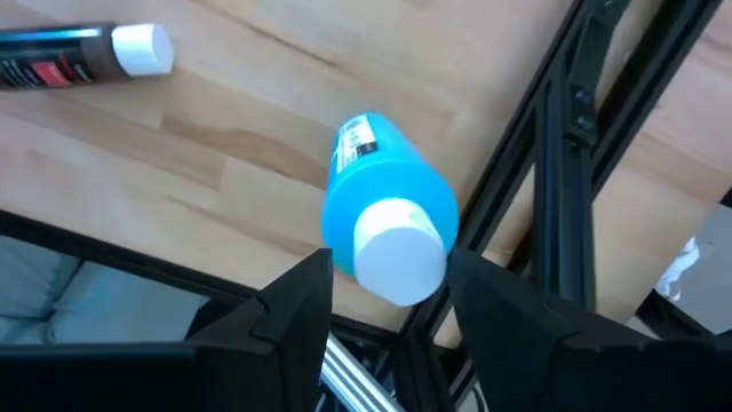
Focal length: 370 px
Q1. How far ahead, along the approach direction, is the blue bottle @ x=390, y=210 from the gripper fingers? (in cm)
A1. 0.9 cm

